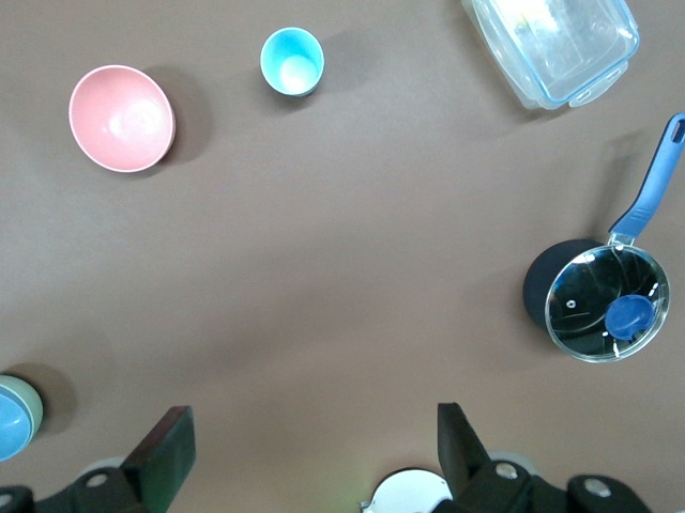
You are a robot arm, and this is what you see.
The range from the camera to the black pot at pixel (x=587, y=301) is 21.8 inches.
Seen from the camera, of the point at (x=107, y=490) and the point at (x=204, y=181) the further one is the point at (x=204, y=181).
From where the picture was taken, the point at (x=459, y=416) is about 5.4 inches away.
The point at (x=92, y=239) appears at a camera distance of 24.6 inches.
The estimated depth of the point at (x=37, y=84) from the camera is 22.7 inches.
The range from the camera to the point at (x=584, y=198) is 24.1 inches.
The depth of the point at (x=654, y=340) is 26.0 inches.
